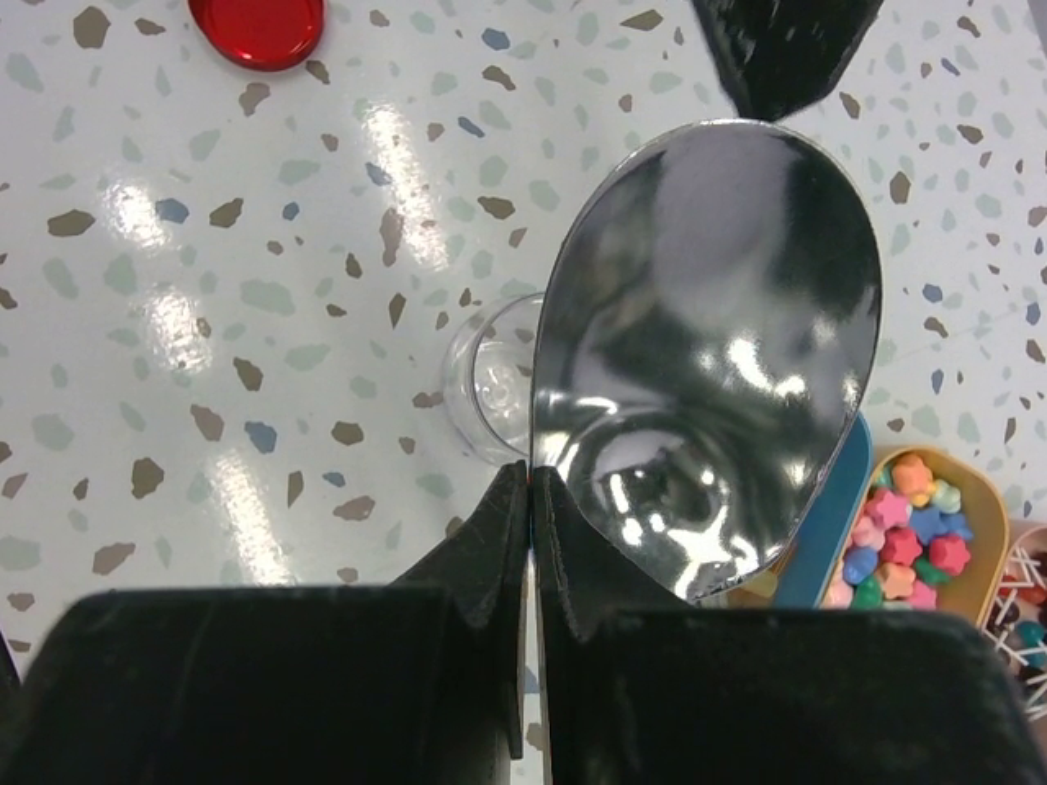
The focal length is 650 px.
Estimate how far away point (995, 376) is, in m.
0.422
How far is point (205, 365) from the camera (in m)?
0.320
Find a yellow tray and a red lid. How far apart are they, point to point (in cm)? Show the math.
Yellow tray: pixel (969, 592), depth ≈ 37.3 cm
Red lid: pixel (264, 33), depth ≈ 32.7 cm
Offset in the image plane ≈ 49.6 cm
Depth offset = 37.3 − 32.7 = 4.6 cm
Straight-line distance = √(offset in the image plane² + depth offset²) = √(49.6² + 4.6²) = 49.8 cm
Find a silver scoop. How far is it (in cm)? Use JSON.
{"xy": [710, 326], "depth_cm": 12.6}
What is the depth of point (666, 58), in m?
0.380
